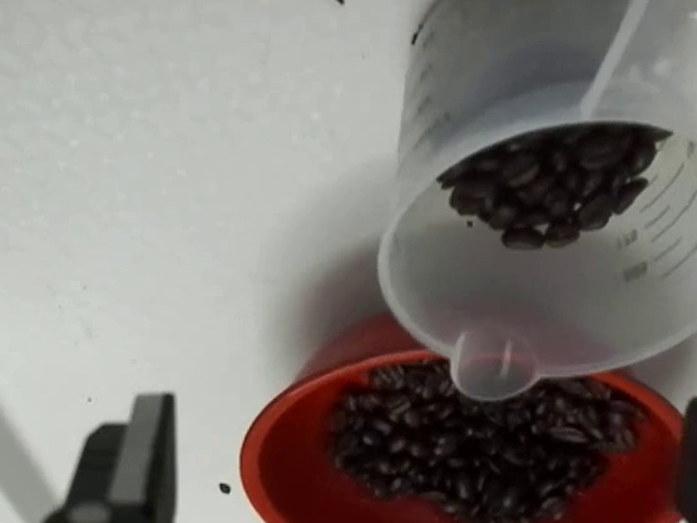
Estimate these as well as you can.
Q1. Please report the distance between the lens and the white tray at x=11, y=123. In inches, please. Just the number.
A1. 11.7

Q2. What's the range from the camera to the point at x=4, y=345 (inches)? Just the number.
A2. 15.0

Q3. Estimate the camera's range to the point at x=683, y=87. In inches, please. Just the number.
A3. 7.5

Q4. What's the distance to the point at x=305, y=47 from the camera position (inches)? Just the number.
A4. 11.0

